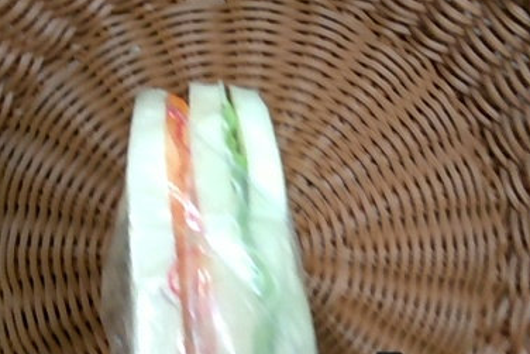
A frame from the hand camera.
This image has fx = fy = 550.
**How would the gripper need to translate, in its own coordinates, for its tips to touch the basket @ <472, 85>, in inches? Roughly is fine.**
You'd move 4 in to the right, 3 in up and 3 in forward.

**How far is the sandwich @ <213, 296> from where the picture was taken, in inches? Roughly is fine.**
Around 6 in.

